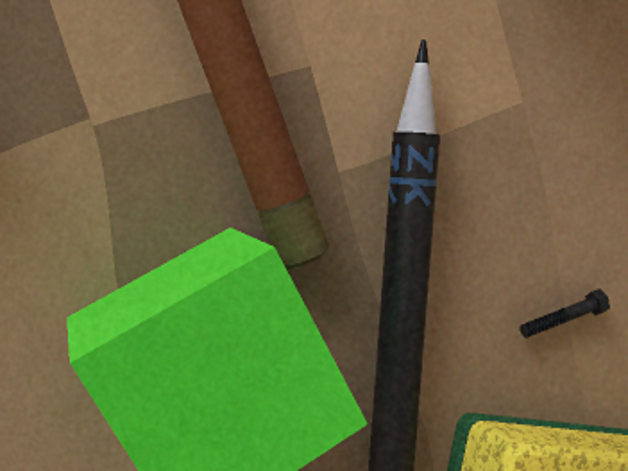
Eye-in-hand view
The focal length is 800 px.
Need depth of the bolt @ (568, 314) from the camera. It's roughly 21.2 cm from the lens.
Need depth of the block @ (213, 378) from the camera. It's roughly 14.8 cm from the lens.
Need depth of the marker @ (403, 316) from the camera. It's roughly 19.1 cm from the lens.
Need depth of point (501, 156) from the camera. It's roughly 20.7 cm from the lens.
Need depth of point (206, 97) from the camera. It's roughly 18.3 cm from the lens.
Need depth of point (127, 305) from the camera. It's roughly 16.1 cm from the lens.
